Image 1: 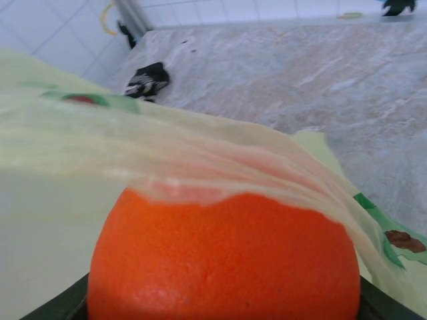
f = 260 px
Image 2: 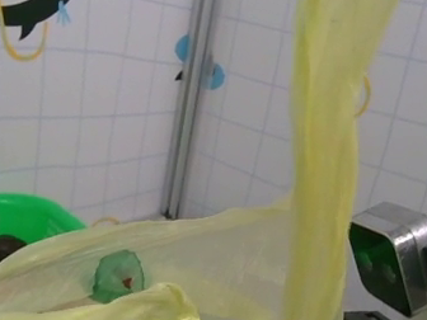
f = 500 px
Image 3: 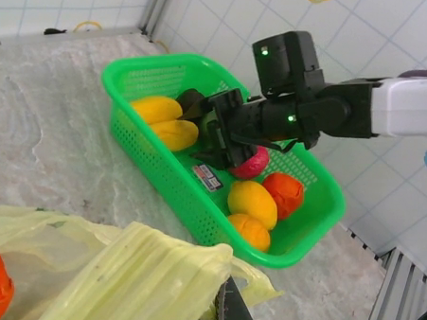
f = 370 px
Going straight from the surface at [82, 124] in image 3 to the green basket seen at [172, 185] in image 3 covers 18.3 cm.
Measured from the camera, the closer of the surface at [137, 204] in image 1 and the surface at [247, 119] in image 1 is the surface at [137, 204] in image 1.
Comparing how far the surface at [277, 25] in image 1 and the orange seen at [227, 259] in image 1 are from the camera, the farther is the surface at [277, 25] in image 1.
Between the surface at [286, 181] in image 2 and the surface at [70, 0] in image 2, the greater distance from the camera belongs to the surface at [286, 181] in image 2.
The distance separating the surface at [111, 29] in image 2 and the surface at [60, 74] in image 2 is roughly 10.9 cm.
